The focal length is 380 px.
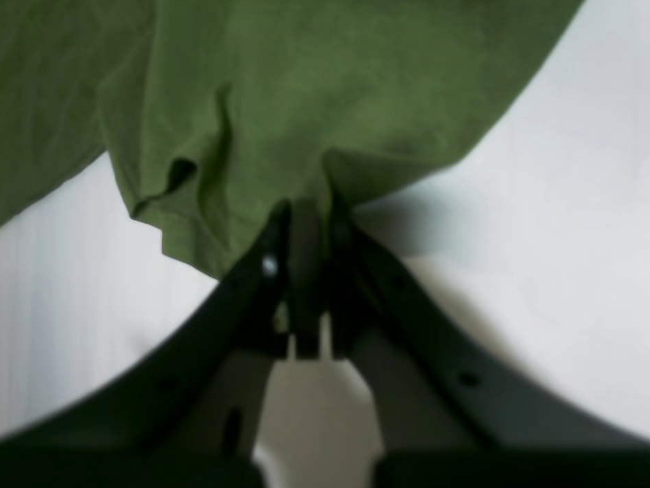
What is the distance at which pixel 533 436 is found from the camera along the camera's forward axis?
49 mm

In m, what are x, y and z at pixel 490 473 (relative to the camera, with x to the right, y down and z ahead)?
(0.017, 0.023, 0.038)

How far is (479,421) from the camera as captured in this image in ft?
0.17

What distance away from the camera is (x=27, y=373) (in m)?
0.26

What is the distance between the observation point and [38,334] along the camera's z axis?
25.1 cm

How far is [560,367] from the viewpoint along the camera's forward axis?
0.360 feet

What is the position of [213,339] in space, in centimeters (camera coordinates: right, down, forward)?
(-2.0, 1.7, 6.7)

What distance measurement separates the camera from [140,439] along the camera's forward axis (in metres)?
0.05

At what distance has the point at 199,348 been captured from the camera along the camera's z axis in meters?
0.06

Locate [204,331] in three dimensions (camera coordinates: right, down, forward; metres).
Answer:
(-0.022, 0.016, 0.069)

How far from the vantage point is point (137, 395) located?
5.5 centimetres

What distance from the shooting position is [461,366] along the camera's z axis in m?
0.06

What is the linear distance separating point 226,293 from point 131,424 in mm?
33
